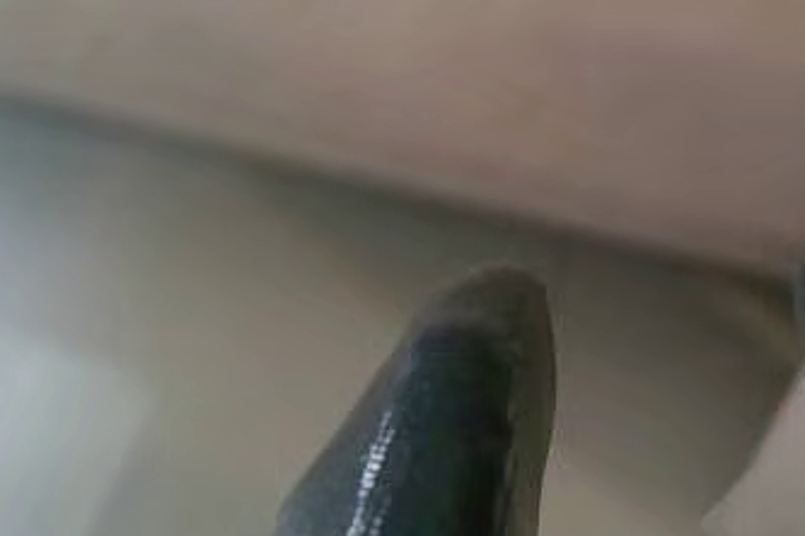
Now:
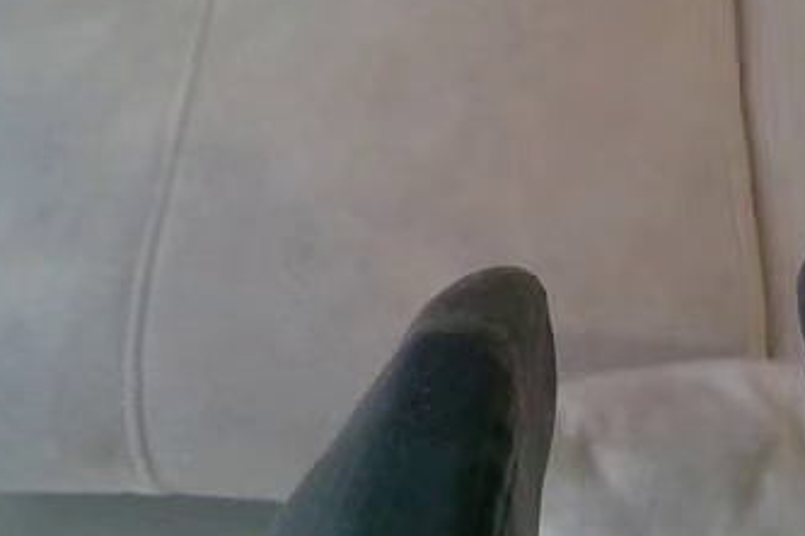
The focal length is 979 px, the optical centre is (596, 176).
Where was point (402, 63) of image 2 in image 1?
out of view
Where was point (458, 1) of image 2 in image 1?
out of view
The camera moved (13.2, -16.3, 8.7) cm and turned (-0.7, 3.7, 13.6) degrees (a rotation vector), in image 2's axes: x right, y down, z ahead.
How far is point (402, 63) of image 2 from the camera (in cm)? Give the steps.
Match in image 1: out of view, so can't triangulate
Depth by eye ≈ 49.2 cm
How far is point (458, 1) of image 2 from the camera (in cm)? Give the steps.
Match in image 1: out of view, so can't triangulate
Depth by eye ≈ 51.7 cm
